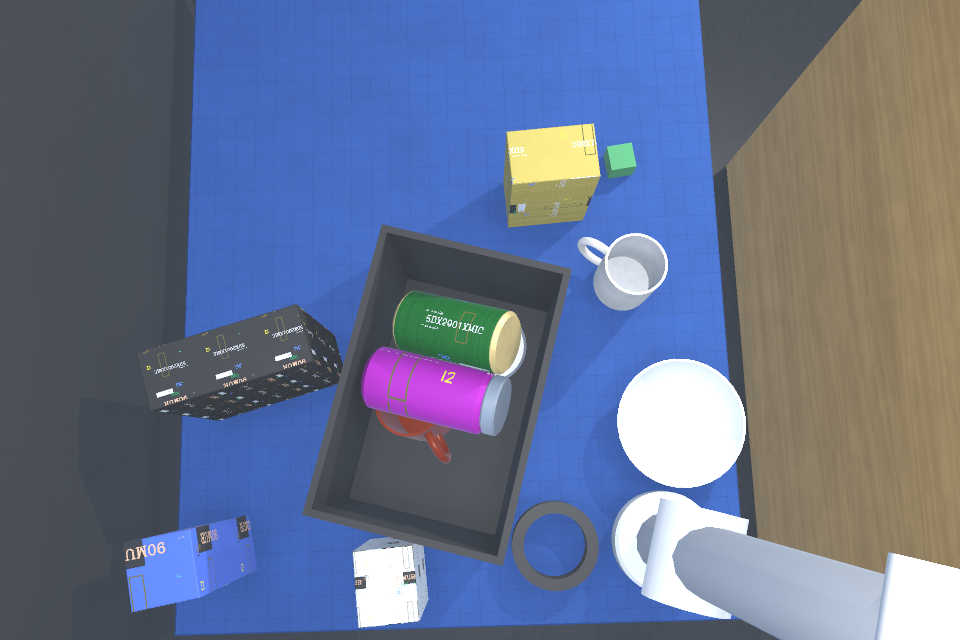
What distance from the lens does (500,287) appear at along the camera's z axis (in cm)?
95.8

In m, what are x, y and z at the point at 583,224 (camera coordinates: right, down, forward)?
(0.135, -0.125, 1.058)

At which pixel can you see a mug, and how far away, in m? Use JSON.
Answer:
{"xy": [627, 269], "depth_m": 1.043}

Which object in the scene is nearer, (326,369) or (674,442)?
(326,369)

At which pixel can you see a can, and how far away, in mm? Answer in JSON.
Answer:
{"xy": [457, 331], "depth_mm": 807}

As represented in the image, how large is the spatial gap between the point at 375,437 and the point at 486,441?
0.139 m

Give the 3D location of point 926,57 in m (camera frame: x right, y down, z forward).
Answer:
(0.596, -0.350, 1.079)

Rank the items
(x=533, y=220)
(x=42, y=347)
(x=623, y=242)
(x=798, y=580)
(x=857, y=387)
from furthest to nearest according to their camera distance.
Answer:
(x=857, y=387) > (x=533, y=220) > (x=623, y=242) > (x=42, y=347) > (x=798, y=580)

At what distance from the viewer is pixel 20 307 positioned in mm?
732

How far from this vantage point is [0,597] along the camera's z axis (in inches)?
27.15

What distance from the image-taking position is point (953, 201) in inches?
40.46

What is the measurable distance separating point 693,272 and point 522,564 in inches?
16.78

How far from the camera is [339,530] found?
0.995 meters

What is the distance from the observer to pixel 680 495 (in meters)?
0.967

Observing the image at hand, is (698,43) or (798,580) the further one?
(698,43)

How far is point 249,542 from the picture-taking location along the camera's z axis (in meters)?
0.978

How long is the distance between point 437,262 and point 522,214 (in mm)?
154

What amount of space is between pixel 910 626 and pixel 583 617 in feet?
1.918

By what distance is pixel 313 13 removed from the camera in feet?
3.645
